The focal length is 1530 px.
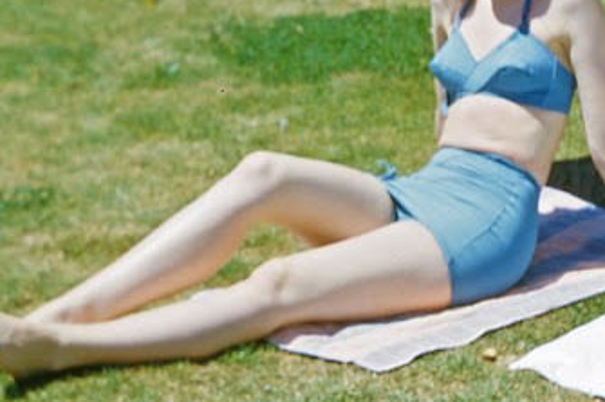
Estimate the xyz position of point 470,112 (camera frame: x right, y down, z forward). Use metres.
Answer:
(0.51, -0.27, 4.59)

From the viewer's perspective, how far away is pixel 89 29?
8533 millimetres

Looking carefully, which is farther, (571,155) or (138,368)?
(571,155)

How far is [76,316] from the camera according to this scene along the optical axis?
428cm

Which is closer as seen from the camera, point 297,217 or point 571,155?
point 297,217

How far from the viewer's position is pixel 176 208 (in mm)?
5873

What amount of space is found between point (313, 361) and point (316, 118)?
259cm

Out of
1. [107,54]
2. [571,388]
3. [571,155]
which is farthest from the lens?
[107,54]

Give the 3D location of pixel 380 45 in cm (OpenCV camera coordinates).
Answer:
(39, -77, 758)

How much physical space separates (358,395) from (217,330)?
456 mm

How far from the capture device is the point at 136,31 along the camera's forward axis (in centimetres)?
838

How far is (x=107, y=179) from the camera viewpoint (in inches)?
245

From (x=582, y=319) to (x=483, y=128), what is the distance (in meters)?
0.64

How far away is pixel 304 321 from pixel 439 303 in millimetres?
393

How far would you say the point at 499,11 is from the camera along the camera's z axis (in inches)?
181

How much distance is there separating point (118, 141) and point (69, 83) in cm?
104

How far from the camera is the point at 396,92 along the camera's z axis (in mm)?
6916

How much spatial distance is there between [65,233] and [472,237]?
1.94m

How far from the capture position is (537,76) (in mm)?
4494

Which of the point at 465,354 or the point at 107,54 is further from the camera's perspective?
the point at 107,54

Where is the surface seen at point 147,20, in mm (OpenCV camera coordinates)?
(-871, -1013, 8564)

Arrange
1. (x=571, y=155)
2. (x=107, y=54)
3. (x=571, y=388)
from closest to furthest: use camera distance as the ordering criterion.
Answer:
(x=571, y=388), (x=571, y=155), (x=107, y=54)

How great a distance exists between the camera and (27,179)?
636 cm
